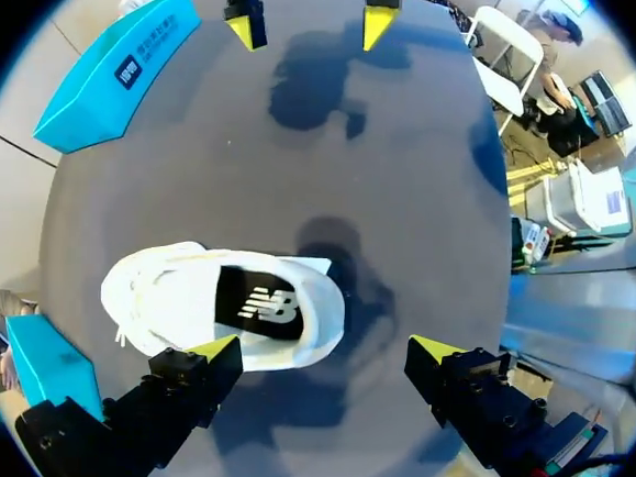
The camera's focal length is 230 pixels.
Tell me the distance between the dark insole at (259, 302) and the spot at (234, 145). The segment joining the dark insole at (259, 302) and the spot at (234, 145) has a length of 0.196 meters.
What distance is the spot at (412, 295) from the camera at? The estimated depth of the spot at (412, 295) from the camera is 0.237 meters.
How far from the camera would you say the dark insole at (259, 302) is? The distance between the lens and the dark insole at (259, 302) is 0.193 meters.
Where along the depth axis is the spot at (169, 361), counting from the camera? In this image, the depth of the spot at (169, 361) is roughly 0.061 meters.
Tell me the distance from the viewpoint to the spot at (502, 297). The spot at (502, 297) has a depth from the camera of 0.234 meters.
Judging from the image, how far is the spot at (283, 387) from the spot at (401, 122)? The distance from the spot at (283, 387) to the spot at (401, 122) is 0.361 meters.
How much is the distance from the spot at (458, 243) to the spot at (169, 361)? The actual distance between the spot at (458, 243) and the spot at (169, 361) is close to 0.293 meters.
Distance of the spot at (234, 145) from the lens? The spot at (234, 145) has a depth from the camera of 0.265 meters.
